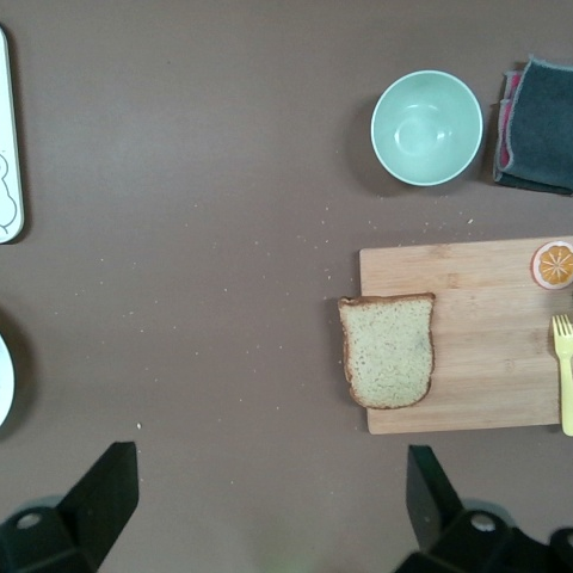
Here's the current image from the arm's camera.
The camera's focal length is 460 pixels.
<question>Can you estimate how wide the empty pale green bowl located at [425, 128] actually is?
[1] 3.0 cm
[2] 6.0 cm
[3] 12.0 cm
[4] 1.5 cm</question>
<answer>3</answer>
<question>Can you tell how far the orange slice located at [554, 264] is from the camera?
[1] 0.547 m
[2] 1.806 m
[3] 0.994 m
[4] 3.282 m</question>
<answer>1</answer>
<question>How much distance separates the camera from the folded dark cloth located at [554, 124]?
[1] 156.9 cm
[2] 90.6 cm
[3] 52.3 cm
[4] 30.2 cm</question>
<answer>3</answer>
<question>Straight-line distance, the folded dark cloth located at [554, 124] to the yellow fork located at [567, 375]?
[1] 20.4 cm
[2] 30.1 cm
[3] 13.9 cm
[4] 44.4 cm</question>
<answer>2</answer>
